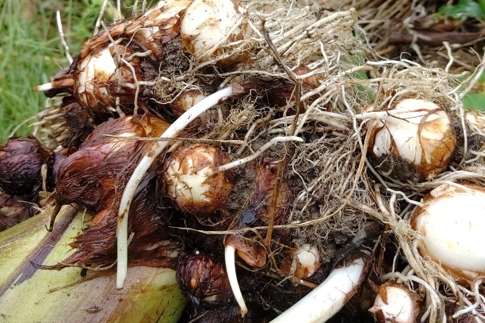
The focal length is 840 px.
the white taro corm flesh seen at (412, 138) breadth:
4.1cm
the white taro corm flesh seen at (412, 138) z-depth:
41.9cm
